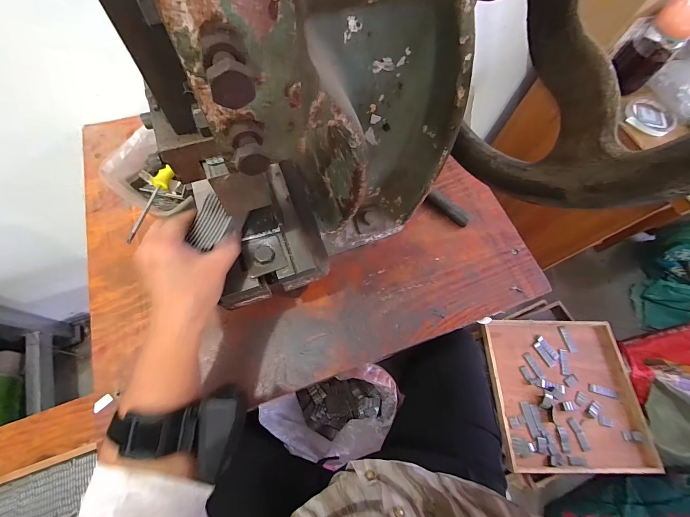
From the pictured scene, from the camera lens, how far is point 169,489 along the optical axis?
0.766 feet

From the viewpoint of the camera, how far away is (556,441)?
2.758ft

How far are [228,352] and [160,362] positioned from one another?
0.135 meters

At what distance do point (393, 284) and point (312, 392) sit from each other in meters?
0.521

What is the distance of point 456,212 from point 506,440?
28.91 inches

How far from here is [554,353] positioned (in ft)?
3.123

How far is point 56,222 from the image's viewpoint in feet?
2.290

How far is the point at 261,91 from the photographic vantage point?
0.149m

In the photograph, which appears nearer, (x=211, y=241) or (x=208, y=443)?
(x=208, y=443)

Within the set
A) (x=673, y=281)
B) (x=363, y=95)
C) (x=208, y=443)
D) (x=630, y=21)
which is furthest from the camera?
(x=673, y=281)

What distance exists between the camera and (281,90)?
0.501 ft

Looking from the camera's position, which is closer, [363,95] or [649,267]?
[363,95]

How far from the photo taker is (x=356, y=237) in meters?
0.423

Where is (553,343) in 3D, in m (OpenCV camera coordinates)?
(0.662, 0.268, 0.960)

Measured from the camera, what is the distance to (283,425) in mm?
648

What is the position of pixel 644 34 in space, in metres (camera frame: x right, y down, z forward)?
(0.553, -0.415, 0.559)

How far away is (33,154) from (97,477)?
62.0cm

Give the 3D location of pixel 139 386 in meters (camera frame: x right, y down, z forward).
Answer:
(-0.162, 0.101, 0.238)

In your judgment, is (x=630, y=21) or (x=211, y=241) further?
(x=630, y=21)

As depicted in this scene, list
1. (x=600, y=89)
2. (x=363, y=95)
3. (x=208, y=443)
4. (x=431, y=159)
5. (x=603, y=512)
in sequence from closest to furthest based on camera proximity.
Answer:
(x=600, y=89) → (x=208, y=443) → (x=363, y=95) → (x=431, y=159) → (x=603, y=512)

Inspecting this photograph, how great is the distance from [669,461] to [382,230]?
1.090 meters

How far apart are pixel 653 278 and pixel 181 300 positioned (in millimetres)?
1759

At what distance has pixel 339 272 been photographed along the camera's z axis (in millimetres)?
425
